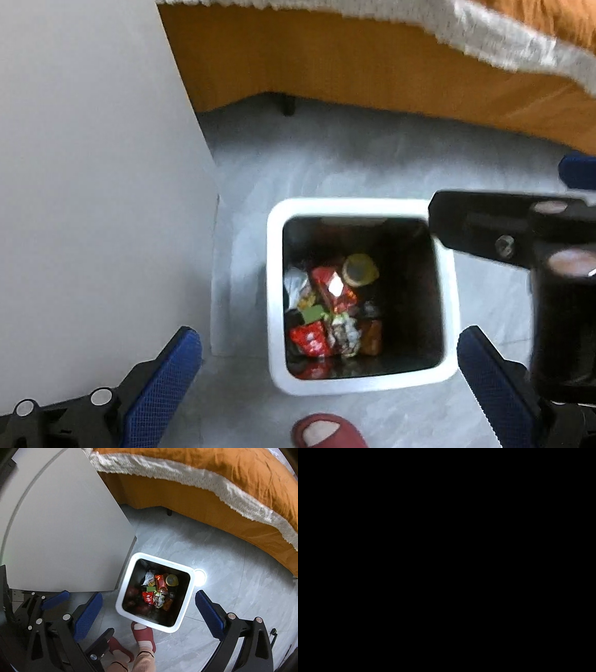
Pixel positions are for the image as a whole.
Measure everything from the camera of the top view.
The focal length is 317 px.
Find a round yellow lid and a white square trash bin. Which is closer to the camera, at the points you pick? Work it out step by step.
Round yellow lid: pixel (359, 271), depth ≈ 53.6 cm
White square trash bin: pixel (275, 303), depth ≈ 31.5 cm
Depths: 31.5 < 53.6
Closer to the camera: white square trash bin
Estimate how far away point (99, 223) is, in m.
0.178
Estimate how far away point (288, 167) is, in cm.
67.7
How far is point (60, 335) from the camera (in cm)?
12.9
